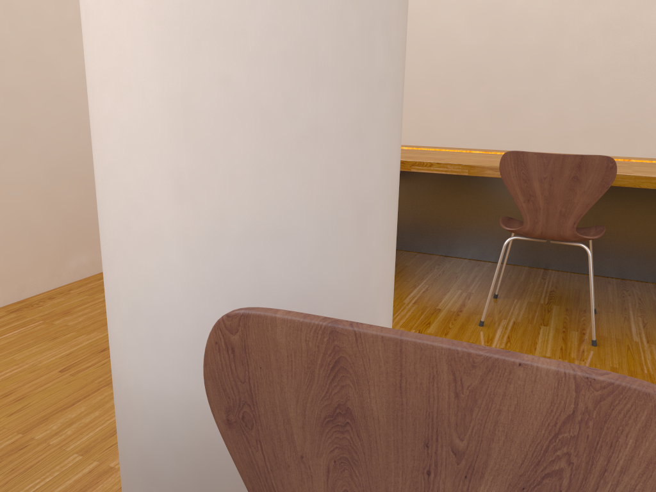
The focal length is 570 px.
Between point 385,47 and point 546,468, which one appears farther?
point 385,47

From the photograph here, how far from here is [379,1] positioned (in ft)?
2.12

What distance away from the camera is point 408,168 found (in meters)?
2.46

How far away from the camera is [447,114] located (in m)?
4.82

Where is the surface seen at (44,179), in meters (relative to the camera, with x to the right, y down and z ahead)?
(-1.23, -0.29, 2.47)

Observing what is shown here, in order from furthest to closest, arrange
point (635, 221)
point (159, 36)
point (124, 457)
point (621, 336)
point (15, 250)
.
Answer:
point (635, 221) > point (15, 250) > point (621, 336) > point (124, 457) > point (159, 36)

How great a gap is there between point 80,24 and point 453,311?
2074mm

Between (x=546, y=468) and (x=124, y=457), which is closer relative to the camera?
(x=546, y=468)

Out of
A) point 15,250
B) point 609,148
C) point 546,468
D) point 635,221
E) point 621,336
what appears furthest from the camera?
point 609,148

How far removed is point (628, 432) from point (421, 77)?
15.6 feet

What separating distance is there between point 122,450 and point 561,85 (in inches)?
175

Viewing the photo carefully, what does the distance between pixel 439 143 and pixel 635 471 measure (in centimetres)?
470

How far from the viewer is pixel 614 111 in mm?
4302

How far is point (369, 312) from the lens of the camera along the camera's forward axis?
0.75 meters

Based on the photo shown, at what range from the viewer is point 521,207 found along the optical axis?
2.11m

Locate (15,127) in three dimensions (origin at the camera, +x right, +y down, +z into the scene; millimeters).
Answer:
(-1272, -481, 2314)

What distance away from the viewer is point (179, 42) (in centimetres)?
59

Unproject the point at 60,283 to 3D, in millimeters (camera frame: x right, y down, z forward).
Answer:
(-1229, 172, 2611)

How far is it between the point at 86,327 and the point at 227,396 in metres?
1.87

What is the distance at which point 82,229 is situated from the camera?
106 inches

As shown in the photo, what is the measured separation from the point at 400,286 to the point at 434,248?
639mm

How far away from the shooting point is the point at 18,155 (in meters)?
2.34

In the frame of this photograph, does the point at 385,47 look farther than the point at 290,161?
Yes
